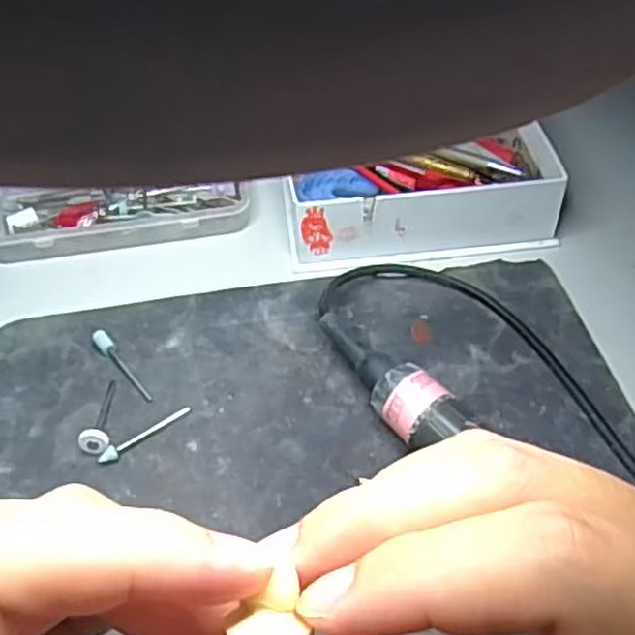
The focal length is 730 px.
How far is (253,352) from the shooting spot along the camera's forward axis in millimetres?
358

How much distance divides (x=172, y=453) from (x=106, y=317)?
0.09m

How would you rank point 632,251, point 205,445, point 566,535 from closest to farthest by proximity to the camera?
point 566,535 < point 205,445 < point 632,251

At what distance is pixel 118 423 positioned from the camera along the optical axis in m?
0.33

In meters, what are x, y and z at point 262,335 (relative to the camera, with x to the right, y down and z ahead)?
(-0.027, 0.009, 0.365)

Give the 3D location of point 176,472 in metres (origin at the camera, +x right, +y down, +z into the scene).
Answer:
(-0.060, 0.066, 0.313)

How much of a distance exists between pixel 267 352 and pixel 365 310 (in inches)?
2.21

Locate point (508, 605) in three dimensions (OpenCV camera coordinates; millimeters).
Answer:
(29, 44, 111)

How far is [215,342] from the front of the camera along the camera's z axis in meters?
0.36

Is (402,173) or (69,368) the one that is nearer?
(69,368)

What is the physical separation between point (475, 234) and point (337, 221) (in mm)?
78

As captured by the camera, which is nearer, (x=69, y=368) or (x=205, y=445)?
(x=205, y=445)

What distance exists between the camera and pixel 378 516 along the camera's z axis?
0.442 feet

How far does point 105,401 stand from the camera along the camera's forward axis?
339mm

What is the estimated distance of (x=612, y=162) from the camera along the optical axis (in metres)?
0.46

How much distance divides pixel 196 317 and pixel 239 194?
0.334 ft

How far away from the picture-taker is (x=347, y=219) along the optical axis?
38.0 centimetres

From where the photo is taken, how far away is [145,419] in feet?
1.09

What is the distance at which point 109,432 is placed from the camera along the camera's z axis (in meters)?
0.33

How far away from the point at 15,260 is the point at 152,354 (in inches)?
4.44

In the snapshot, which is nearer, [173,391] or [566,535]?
[566,535]

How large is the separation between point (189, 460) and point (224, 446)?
1.6 cm

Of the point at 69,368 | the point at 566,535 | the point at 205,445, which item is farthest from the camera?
the point at 69,368
